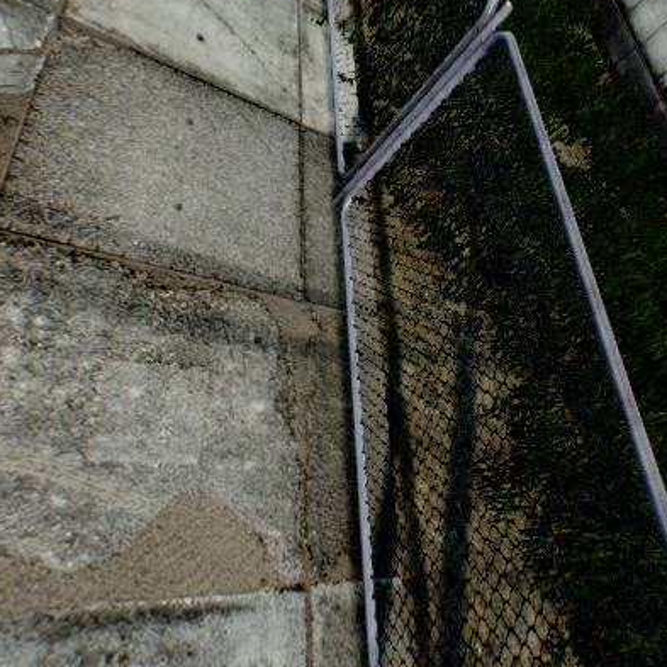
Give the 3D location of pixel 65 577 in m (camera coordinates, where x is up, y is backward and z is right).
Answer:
(-1.15, -2.86, -1.25)

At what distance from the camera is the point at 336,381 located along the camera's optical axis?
413 centimetres

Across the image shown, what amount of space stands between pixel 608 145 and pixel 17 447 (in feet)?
35.3

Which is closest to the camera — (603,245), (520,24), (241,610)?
(241,610)

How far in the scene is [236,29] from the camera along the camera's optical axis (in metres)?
5.27

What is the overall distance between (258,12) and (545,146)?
415 cm

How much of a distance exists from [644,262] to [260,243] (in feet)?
21.5

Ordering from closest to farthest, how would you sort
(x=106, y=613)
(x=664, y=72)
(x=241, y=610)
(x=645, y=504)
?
(x=106, y=613)
(x=241, y=610)
(x=645, y=504)
(x=664, y=72)

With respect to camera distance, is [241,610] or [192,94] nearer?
[241,610]

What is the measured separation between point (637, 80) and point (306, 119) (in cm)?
1067

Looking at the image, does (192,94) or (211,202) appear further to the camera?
(192,94)

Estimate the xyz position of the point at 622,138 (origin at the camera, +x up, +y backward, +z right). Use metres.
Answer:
(3.89, -9.92, 5.74)

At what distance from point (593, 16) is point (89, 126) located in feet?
46.2

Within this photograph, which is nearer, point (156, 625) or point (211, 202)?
point (156, 625)

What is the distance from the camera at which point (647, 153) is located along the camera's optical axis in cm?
1002

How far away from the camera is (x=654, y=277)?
7865 millimetres

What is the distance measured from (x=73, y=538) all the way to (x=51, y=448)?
466 millimetres

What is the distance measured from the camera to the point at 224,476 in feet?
11.3

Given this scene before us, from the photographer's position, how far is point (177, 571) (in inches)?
122

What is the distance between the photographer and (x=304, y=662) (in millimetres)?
3220

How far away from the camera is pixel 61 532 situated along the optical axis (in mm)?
2928

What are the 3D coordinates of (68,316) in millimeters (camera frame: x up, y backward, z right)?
(115, -3369, -1504)

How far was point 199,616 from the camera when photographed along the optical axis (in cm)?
306
